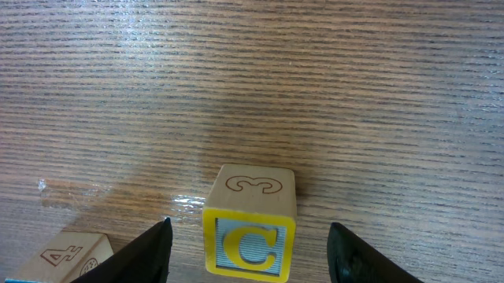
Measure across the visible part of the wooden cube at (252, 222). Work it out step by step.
Real size ≈ 3.0 cm
Edges: (203, 218), (296, 226)
Size in pixels = sqrt((296 - 203)^2 + (226 - 218)^2) = 93 px
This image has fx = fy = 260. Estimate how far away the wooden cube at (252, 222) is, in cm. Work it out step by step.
Distance from the camera = focal length * real size / size in pixels = 260 * 3.0 / 93 = 8.4 cm
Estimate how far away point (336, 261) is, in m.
0.085
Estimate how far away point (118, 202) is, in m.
0.124
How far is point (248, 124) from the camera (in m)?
0.100
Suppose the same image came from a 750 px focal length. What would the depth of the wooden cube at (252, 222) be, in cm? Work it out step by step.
Distance from the camera = focal length * real size / size in pixels = 750 * 3.0 / 93 = 24.2 cm
